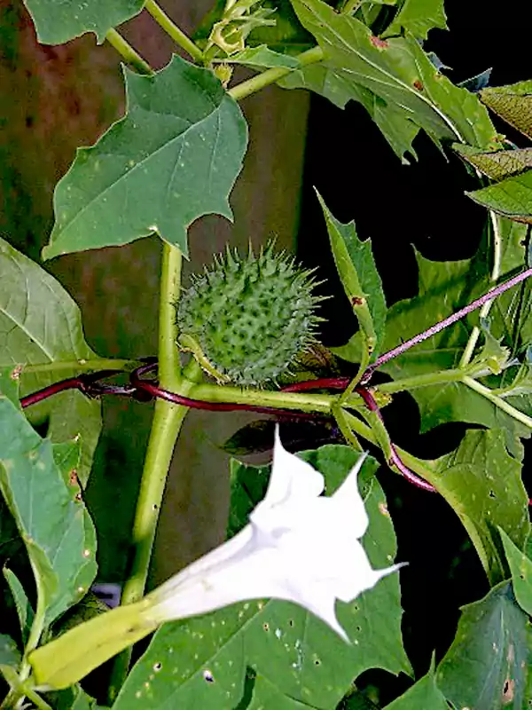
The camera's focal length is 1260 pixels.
- The spiny seed pod less wide than 2 cm?
- No
- the thick green stem at (x=155, y=445), width
- The physical width of the thick green stem at (x=155, y=445) comes out to 0.7 cm.
- Give the depth of the green leaf at (x=154, y=164) relative to the camera.
- Seen from the camera, the green leaf at (x=154, y=164) lies at a depth of 30.6 cm.
- How far is the thick green stem at (x=155, y=445) from where the picture was taken?
- From the viewpoint of this photo, the thick green stem at (x=155, y=445) is 35.2 cm away.
- I'd like the real length of the white trumpet flower at (x=242, y=570), please.
- Along its longest axis, the white trumpet flower at (x=242, y=570) measures 7.5 cm.
